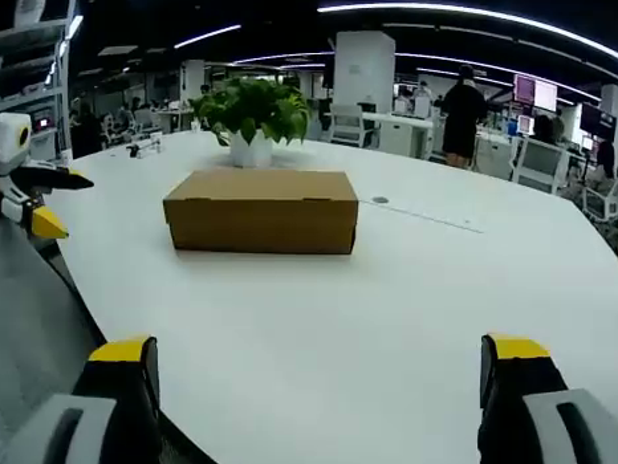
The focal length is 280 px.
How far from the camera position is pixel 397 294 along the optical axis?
0.35 meters

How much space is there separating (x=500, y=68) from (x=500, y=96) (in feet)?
2.06

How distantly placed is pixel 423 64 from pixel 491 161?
3977 mm

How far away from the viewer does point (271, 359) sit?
257 mm

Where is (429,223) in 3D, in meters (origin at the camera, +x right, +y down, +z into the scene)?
(0.249, -0.016, 0.543)

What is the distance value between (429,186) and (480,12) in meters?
3.95

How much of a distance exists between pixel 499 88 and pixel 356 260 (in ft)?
20.94

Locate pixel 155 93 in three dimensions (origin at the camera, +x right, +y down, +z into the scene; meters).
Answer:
(-3.645, -3.199, 5.277)

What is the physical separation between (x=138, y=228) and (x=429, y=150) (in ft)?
10.55

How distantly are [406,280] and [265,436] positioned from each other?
0.28 m

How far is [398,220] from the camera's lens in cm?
54.9

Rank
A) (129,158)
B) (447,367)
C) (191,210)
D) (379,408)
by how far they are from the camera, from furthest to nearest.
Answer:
(129,158) → (191,210) → (447,367) → (379,408)

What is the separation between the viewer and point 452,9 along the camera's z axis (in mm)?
2676

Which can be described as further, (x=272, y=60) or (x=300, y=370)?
(x=272, y=60)

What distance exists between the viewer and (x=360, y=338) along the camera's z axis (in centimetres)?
28.4

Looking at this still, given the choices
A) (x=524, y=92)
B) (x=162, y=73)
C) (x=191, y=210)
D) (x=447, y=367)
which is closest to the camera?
(x=447, y=367)

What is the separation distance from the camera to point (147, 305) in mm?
308

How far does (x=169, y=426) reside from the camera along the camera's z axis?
0.577 ft

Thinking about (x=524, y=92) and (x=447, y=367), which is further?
(x=524, y=92)

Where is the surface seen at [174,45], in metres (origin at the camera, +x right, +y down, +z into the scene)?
(-3.081, -4.123, 4.715)

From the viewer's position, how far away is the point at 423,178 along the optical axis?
84.1 cm

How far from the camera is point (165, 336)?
0.884 feet

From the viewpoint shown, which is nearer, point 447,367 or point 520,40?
point 447,367
